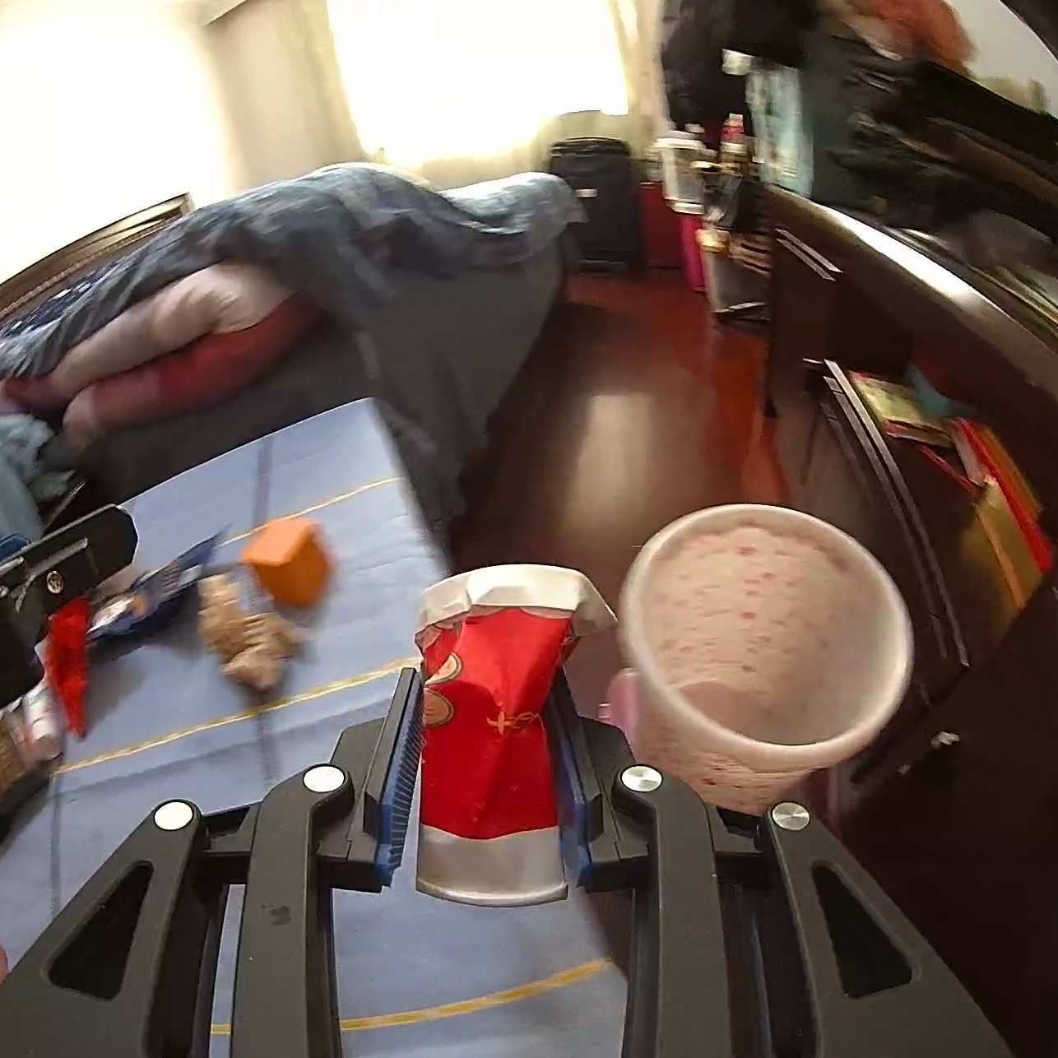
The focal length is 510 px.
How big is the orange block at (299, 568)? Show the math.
Real span ≈ 5.4 cm
Endpoints: (264, 524), (322, 597)
Span in pixels = sqrt((322 - 264)^2 + (597 - 524)^2) = 93 px
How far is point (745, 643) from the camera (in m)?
0.474
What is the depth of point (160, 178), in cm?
181.8
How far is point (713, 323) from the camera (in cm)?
166.5
